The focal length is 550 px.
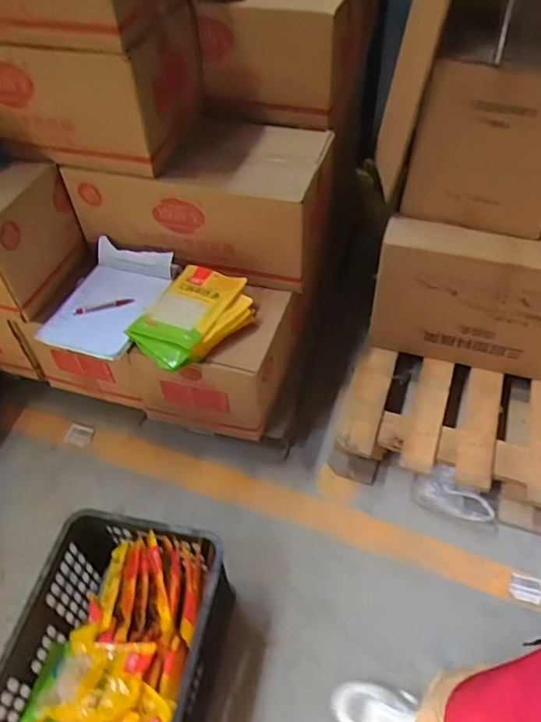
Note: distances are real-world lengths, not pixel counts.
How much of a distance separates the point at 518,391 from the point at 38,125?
1464 millimetres

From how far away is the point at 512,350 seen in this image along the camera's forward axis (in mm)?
1431

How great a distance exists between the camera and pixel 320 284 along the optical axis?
1.940 m

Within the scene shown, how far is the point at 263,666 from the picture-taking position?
116.5 centimetres

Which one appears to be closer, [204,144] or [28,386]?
[204,144]

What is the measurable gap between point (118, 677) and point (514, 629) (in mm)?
844

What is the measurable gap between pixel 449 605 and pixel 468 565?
105 mm

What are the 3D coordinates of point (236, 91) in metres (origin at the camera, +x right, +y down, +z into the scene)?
(-0.087, -0.688, 1.394)

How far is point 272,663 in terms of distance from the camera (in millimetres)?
1168

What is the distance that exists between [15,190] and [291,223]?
2.209 feet

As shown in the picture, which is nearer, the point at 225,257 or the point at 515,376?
the point at 225,257

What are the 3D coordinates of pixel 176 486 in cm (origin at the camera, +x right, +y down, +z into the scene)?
(-24.5, 32.6, 142.1)

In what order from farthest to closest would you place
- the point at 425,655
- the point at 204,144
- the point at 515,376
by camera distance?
the point at 515,376 → the point at 204,144 → the point at 425,655

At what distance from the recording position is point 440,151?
1257 mm

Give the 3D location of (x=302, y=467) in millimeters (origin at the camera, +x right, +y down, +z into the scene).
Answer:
(91, 300, 1538)

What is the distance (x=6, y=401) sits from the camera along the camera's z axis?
63.54 inches

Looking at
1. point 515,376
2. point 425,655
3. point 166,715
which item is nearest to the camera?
point 166,715

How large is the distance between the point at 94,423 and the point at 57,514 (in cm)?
29.0

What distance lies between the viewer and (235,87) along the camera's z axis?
138.2 centimetres

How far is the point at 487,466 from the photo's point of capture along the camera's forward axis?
1313mm

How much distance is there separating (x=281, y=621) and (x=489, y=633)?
1.518 ft

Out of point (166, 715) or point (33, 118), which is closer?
point (166, 715)

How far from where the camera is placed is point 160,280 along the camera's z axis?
1.383 meters
